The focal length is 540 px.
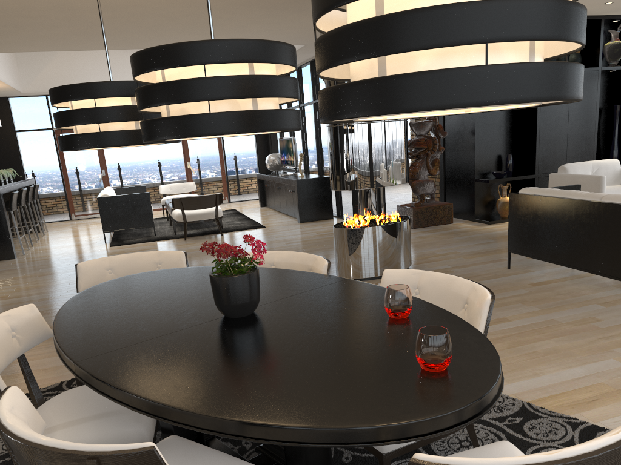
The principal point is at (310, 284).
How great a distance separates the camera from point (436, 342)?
1.37 metres

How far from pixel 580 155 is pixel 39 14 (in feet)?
23.5

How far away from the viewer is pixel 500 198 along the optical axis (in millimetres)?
7823

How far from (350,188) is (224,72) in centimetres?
348

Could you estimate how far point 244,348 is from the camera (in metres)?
1.68

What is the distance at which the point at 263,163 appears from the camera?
1332 centimetres

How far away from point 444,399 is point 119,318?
1.35 metres

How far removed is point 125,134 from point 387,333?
4.58 ft

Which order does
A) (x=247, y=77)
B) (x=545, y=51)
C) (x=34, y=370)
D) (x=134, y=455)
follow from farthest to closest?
(x=34, y=370), (x=247, y=77), (x=545, y=51), (x=134, y=455)

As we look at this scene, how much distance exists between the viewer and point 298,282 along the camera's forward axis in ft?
7.88

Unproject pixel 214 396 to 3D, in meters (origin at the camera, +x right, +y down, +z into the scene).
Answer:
(-0.25, 0.29, 1.37)

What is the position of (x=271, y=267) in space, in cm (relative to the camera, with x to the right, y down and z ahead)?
(-20, -8, 272)

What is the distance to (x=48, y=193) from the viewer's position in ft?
39.5

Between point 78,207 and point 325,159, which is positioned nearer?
point 325,159

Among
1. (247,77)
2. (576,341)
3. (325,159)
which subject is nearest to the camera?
(247,77)

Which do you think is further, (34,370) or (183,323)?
(34,370)

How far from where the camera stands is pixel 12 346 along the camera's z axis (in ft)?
6.96

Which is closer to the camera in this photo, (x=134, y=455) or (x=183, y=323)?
(x=134, y=455)

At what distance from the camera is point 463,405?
1.23 meters

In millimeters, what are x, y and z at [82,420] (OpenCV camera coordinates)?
(-849, 509, 1990)

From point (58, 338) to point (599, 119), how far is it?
28.8 ft

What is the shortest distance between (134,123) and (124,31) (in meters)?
4.63

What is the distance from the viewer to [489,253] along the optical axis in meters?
5.94
